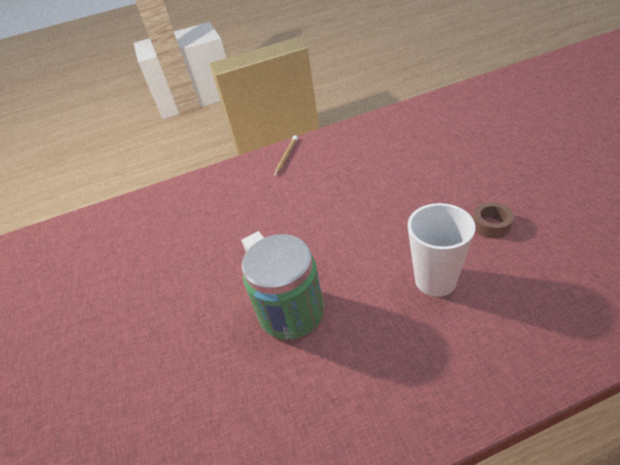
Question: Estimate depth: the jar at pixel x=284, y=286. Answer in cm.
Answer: 42.9 centimeters.

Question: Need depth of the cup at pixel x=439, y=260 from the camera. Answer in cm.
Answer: 45.2 centimeters.

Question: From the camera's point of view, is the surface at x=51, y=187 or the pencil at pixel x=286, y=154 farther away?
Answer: The surface at x=51, y=187.

